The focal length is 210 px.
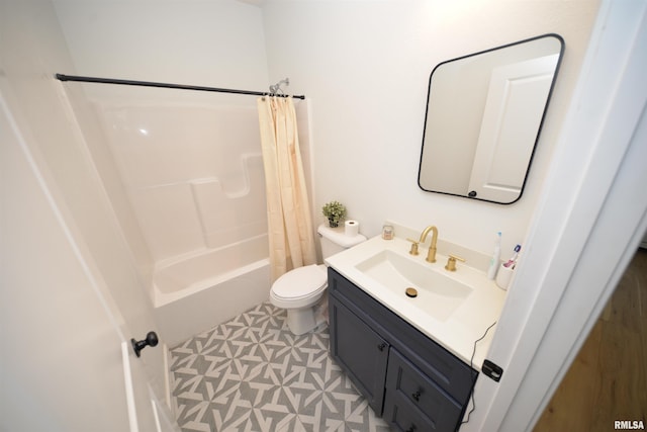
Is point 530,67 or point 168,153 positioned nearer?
point 530,67

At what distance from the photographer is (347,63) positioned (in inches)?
53.9

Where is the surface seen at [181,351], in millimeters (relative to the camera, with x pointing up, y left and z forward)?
(-1027, 1077, 1596)

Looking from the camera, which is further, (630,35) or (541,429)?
(541,429)

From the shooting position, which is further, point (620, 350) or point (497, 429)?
point (620, 350)

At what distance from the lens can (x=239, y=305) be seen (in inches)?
74.9

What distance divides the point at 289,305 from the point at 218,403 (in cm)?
69

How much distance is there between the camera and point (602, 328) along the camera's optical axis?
1.47 m

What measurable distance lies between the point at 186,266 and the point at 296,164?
1.48m

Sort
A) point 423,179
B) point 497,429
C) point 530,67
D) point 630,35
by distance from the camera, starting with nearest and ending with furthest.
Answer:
point 630,35, point 497,429, point 530,67, point 423,179

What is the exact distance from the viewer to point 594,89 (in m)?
0.33

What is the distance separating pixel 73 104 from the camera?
1168 mm

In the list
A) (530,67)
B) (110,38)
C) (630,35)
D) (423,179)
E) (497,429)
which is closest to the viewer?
(630,35)

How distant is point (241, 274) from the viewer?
1.86 meters

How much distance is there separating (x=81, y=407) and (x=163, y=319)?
1.57m

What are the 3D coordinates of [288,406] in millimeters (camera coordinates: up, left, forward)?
(-1135, 208, 1257)

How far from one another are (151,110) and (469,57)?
224 centimetres

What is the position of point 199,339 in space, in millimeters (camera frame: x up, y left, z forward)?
(-988, 992, 1685)

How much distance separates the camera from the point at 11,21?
0.58 meters

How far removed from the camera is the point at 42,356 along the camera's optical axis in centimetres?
27

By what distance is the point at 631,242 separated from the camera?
37cm

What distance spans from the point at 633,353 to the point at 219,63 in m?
3.70

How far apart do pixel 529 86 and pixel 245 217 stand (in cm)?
234
